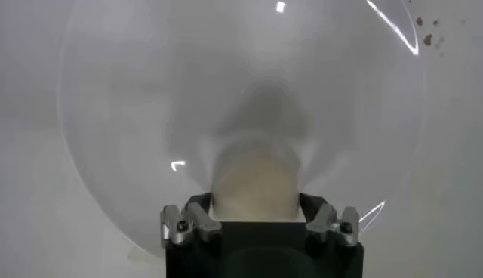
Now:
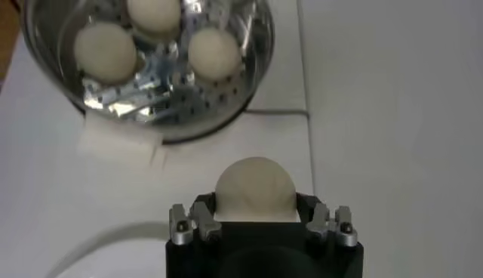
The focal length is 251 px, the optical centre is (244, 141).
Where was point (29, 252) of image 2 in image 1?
out of view
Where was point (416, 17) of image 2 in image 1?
out of view
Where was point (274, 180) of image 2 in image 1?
moved
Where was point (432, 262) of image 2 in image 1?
out of view
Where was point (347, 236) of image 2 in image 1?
on the gripper
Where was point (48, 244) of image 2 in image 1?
out of view
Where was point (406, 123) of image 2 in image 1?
out of view
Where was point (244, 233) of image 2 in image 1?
on the gripper
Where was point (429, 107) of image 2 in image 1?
out of view
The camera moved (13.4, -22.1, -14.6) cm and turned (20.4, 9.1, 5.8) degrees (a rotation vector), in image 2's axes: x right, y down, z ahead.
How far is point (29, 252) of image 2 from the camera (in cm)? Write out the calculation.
In image 1: out of view, so can't triangulate
Depth by eye ≈ 36.5 cm
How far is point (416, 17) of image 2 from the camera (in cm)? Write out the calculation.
In image 1: out of view, so can't triangulate
Depth by eye ≈ 74.2 cm
